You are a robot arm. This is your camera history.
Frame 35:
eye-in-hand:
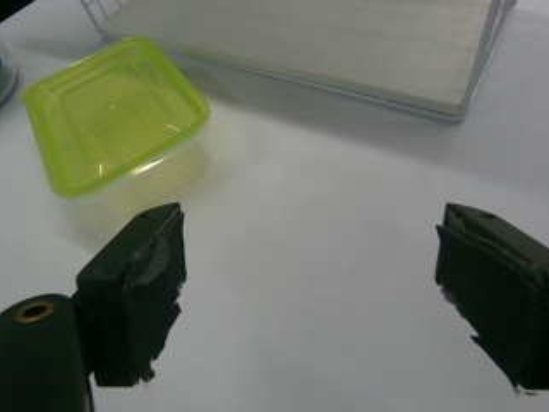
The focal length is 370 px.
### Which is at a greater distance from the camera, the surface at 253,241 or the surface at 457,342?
My answer is the surface at 253,241.

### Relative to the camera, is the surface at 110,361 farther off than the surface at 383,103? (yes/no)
no

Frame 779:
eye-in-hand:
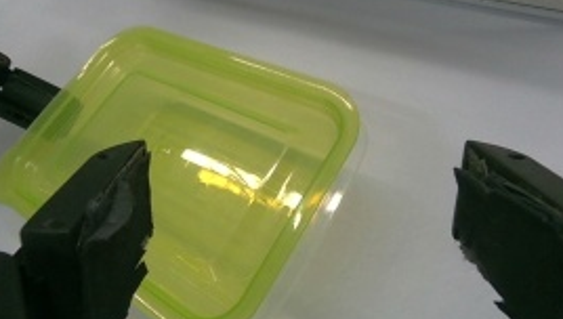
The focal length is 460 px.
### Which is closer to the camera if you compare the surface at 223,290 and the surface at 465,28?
Looks like the surface at 223,290.

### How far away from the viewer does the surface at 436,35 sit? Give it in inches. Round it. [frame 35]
Roughly 12 inches from the viewpoint.

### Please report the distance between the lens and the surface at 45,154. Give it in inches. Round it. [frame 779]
Estimated at 9 inches.

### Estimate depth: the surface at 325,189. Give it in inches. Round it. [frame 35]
It's about 10 inches away.

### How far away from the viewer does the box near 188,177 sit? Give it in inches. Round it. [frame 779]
9 inches.

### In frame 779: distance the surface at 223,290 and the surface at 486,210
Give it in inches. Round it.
Roughly 6 inches.

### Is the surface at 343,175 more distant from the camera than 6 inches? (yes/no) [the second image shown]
yes

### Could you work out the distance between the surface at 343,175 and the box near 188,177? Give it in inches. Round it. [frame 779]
They're about 3 inches apart.

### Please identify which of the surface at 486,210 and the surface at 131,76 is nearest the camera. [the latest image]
The surface at 486,210 is nearer.

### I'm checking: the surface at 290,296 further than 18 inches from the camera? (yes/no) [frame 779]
no

